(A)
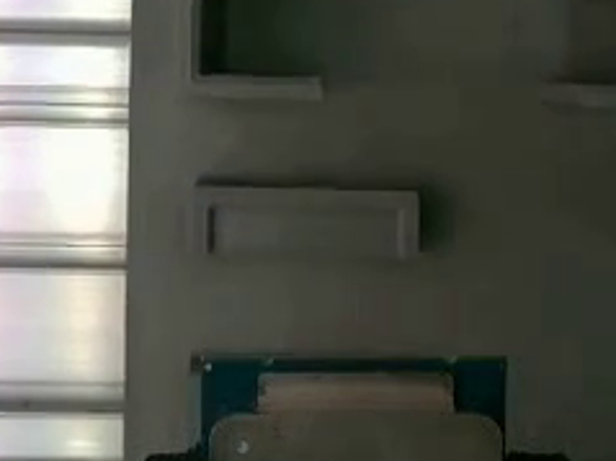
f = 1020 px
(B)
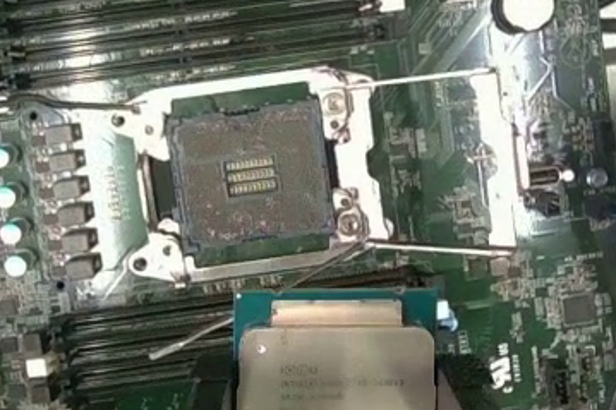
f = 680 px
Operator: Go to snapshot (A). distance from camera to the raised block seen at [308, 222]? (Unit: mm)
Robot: That's 259 mm.
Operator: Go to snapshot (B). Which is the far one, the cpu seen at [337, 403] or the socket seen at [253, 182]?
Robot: The socket is deeper.
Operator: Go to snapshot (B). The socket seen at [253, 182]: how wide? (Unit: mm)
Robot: roughly 86 mm
